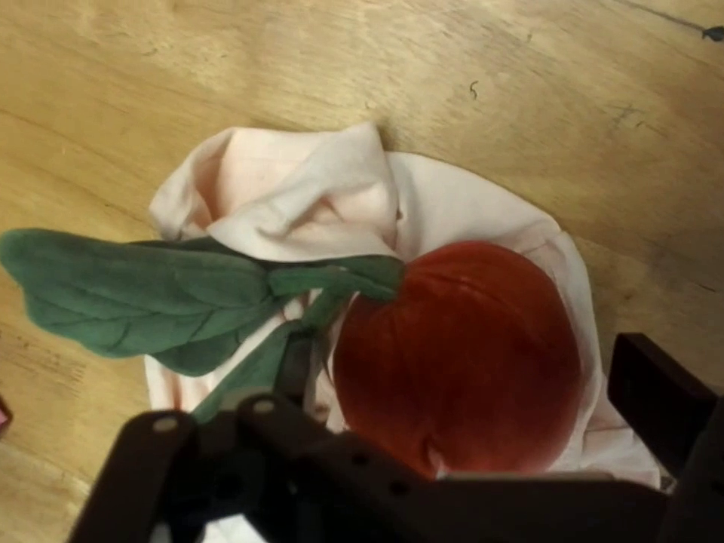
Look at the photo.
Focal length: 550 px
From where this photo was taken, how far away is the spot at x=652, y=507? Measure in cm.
About 8.8 cm.

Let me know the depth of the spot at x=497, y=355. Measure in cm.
The spot at x=497, y=355 sits about 15.1 cm away.

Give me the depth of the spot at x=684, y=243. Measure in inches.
7.8 in or so.

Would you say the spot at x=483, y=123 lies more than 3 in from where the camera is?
Yes

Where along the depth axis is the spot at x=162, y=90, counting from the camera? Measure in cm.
23.1 cm from the camera.

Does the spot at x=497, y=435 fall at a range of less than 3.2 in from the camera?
No

